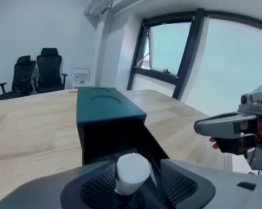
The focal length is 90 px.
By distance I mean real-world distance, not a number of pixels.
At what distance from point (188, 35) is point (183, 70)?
16.49 inches

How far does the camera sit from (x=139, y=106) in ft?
1.44

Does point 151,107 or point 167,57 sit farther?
point 167,57

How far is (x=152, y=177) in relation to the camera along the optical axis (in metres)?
0.14

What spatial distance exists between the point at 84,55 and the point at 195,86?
7.602ft

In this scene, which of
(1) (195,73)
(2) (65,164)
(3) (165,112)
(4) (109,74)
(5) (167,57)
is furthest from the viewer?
(4) (109,74)

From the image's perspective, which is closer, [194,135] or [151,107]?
[194,135]

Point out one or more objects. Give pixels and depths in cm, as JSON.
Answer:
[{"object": "cap", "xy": [131, 169], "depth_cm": 8.9}]

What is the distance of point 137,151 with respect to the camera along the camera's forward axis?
7.61 inches

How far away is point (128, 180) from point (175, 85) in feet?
3.84

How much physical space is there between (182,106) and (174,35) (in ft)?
3.77

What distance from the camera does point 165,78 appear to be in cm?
112.0

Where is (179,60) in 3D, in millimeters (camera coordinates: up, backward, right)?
(650, -1161, 669)

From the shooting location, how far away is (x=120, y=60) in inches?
56.71

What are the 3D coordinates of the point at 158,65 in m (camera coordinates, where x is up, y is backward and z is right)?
(0.701, -1.557, 0.479)

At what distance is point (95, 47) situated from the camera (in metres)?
1.70

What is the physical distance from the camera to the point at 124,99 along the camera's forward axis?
28.5 cm

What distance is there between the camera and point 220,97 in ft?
2.24
